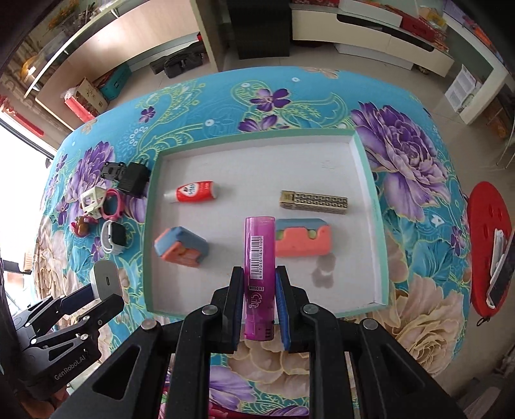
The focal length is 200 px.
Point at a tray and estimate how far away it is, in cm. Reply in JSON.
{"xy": [148, 245], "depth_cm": 23.5}
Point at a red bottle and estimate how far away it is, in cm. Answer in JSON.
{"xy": [193, 191], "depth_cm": 24.1}
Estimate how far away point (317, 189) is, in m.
0.243
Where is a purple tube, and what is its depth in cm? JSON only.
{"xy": [258, 258], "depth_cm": 11.8}
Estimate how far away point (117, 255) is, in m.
0.260
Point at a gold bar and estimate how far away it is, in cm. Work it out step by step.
Location: (313, 202)
Edges: (279, 198), (348, 206)
Apparent size = sqrt((348 - 279)**2 + (206 - 198)**2) = 69 px
Real size ~ 8.1 cm
Depth = focal length * real size / apparent size = 200 * 8.1 / 69 = 23.5 cm
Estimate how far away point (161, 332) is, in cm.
6.2
